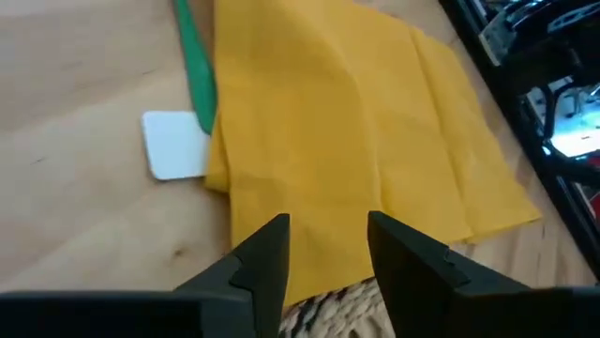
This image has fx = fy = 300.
What's the camera's distance to pixel <202, 110>? Give it in millimeters. Answer in JSON.
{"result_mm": 155}
Estimate how far from the lens pixel <145, 231> is. Give it in millimeters. Answer in JSON.
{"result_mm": 127}
distance pixel <145, 231> and pixel <528, 182>
Give it in millimeters. Answer in JSON.
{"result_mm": 488}
delta depth pixel <525, 81> vs pixel <280, 254>? Give it in millimeters. Answer in JSON.
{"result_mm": 327}
Is pixel <528, 182> less than 200 millimeters out from the lens? Answer in JSON.
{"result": false}
Is pixel <42, 38> nearer the camera than pixel <508, 196>, or is it the reverse? Answer in JSON.
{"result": "pixel <42, 38>"}
